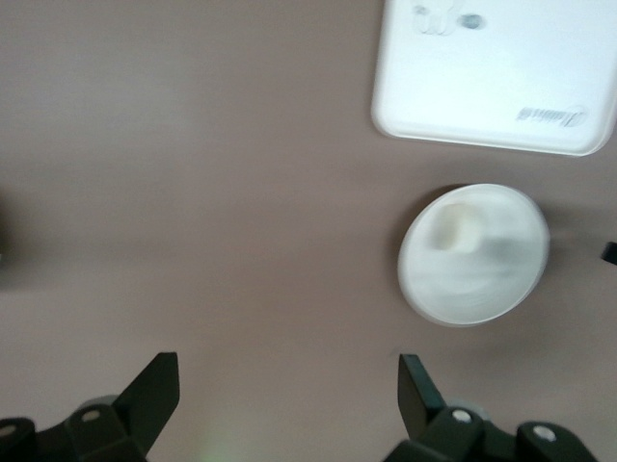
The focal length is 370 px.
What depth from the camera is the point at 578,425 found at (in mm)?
620

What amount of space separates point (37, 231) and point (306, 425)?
0.472 metres

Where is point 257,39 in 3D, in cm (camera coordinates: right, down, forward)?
(-6.2, -22.7, 43.1)

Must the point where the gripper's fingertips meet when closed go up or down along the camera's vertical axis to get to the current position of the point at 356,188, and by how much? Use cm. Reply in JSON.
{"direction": "up", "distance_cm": 12.3}

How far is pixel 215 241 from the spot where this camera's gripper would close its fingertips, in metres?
0.354

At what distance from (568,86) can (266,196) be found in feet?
1.326

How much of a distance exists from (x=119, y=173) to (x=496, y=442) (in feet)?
1.580

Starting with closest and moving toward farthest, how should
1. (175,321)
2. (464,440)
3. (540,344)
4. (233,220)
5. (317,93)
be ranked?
1. (464,440)
2. (317,93)
3. (233,220)
4. (175,321)
5. (540,344)

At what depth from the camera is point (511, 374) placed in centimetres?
58.4

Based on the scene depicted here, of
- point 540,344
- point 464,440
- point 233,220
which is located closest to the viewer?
point 464,440

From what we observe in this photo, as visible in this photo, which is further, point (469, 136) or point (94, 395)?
point (94, 395)

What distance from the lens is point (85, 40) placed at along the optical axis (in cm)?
42.0

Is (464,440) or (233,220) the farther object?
(233,220)

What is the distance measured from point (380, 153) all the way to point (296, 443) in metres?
0.466

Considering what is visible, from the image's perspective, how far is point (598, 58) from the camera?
45.8 cm

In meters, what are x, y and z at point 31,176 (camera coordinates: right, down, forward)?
(-0.345, -0.072, 0.456)

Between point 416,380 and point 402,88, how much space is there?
1.332ft

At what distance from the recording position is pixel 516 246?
0.514 meters

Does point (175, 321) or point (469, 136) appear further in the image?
point (175, 321)

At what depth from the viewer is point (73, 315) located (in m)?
0.509

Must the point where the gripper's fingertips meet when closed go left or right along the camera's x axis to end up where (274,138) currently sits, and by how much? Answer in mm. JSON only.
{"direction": "left", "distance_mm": 36}

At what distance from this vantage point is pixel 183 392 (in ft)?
1.817

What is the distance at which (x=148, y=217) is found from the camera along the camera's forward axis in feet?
1.571

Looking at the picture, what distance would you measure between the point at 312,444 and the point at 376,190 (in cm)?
41.7

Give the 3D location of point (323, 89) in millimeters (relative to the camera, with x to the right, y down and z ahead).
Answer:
(14, -176, 451)

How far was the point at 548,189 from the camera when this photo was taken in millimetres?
504

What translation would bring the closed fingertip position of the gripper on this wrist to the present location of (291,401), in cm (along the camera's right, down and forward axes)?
(-2.0, 19.4, 40.6)
